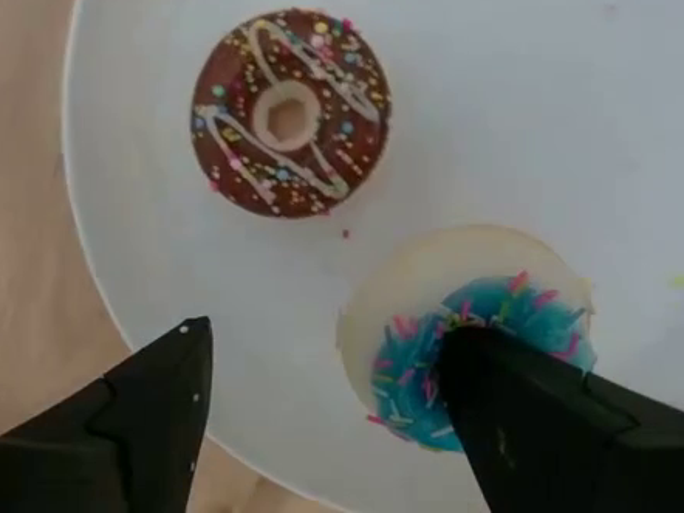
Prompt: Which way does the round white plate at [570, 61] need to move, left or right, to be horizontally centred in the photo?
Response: left

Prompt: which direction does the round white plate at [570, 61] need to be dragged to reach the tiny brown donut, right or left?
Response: left

